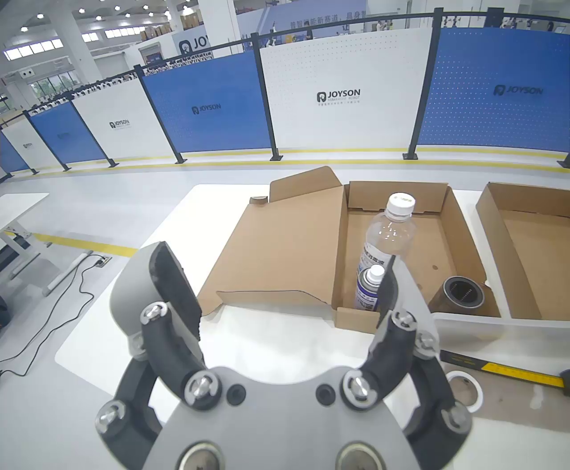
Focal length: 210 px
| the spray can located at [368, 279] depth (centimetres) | 27.8 |
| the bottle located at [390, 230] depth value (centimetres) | 27.2 |
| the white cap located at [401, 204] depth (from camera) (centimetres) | 25.0 |
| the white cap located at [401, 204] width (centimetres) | 3.0 |
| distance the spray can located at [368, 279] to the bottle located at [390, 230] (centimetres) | 6.9 |
